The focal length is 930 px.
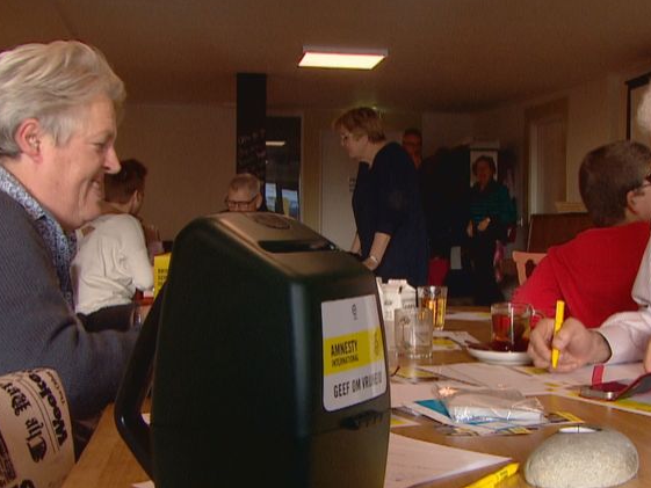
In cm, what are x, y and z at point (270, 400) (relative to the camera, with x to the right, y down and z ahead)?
(-4, 12, 69)

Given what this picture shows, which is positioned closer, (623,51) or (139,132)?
(623,51)

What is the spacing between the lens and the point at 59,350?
1.61 m

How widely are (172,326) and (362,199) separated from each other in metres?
4.66

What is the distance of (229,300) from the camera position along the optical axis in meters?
0.72

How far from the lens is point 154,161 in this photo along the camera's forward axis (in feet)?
47.0

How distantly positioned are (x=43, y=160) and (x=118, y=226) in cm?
209

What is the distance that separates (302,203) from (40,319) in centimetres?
1294

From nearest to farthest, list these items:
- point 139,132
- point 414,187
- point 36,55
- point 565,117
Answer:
point 36,55
point 414,187
point 565,117
point 139,132

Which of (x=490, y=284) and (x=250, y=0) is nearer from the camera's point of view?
(x=250, y=0)

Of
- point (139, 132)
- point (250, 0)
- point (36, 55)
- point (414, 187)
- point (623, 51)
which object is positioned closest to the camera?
point (36, 55)

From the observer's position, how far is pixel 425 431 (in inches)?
53.5

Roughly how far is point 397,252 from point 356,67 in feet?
18.7

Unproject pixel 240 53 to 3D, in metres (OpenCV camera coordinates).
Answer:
(-0.88, -2.01, 9.97)

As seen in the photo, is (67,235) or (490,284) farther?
(490,284)

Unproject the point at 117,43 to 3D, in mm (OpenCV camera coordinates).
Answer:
(-2055, -2010, 9584)

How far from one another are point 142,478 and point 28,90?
0.98 m

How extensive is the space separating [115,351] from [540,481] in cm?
93

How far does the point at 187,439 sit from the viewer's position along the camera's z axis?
0.74 meters

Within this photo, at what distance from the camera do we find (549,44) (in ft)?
29.5

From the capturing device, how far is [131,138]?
14.3 metres

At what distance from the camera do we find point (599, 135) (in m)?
10.5

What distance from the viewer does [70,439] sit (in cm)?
132
